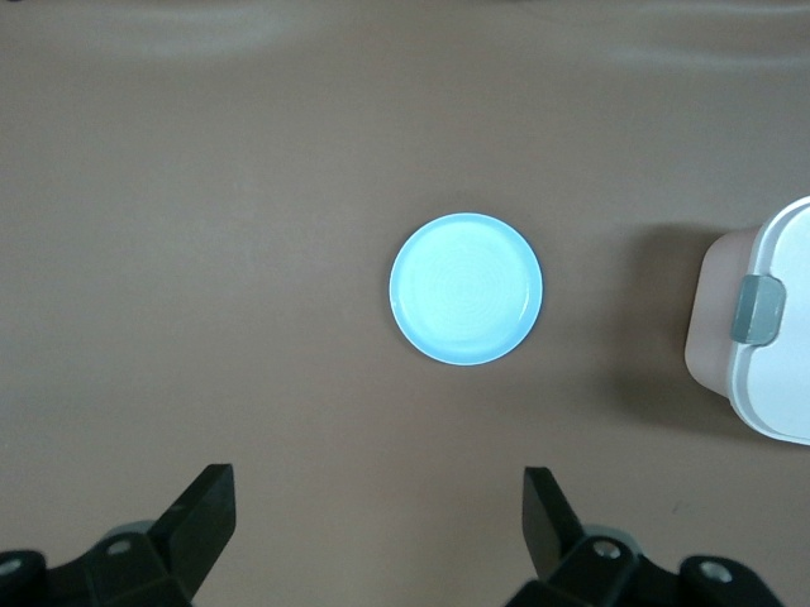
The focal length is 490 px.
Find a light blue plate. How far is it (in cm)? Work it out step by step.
Position in the image: (466, 287)
Edges: (411, 343), (521, 234)
Size in the image = √((521 - 411)² + (343 - 234)²) = 155 px
Physical size ≈ 18.9 cm
Depth = focal length · physical size / size in the image = 490 · 18.9 / 155 = 59.7 cm
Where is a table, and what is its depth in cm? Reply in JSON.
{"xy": [376, 486], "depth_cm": 63.8}
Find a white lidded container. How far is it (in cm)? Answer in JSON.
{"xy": [765, 342], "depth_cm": 45.8}
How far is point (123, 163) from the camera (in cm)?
61.9
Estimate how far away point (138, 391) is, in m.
0.64
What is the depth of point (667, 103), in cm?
59.7
